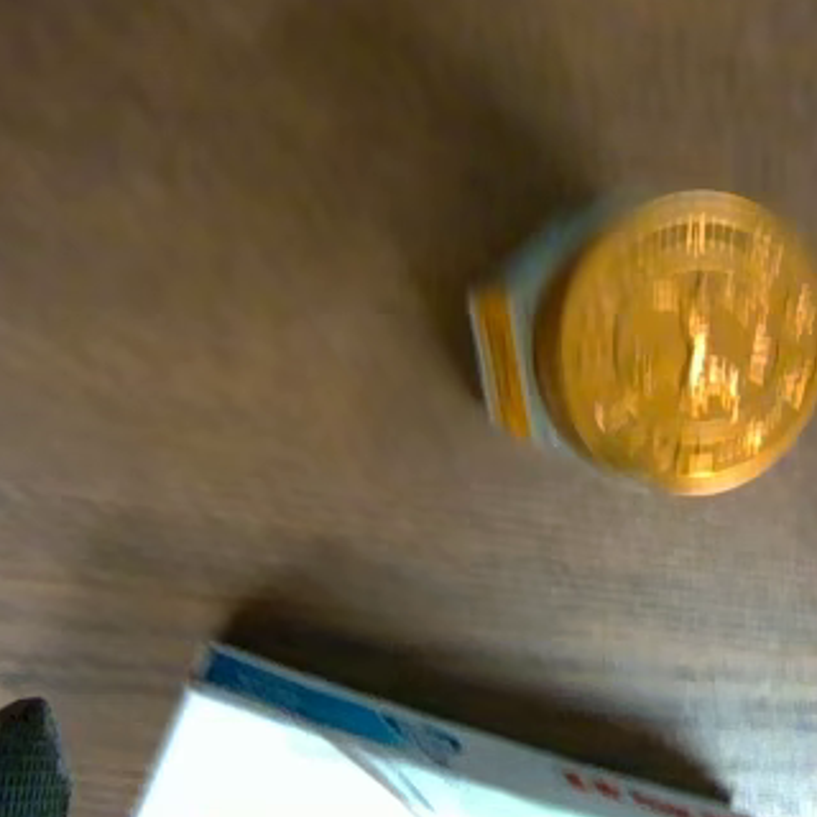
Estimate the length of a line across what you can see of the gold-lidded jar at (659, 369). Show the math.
True span ≈ 3.8 cm
Edges: (630, 206), (682, 492)
Apparent span = √((682 - 630)² + (492 - 206)²) = 291 px
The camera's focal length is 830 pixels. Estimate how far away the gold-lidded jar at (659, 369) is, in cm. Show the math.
Distance from the camera = focal length × true span / apparent span = 830 × 3.8 / 291 = 10.8 cm
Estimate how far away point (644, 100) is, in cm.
15.7
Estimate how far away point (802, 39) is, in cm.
16.1
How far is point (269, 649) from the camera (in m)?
0.155
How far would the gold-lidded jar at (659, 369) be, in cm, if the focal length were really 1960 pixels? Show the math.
Distance from the camera = focal length × true span / apparent span = 1960 × 3.8 / 291 = 25.6 cm
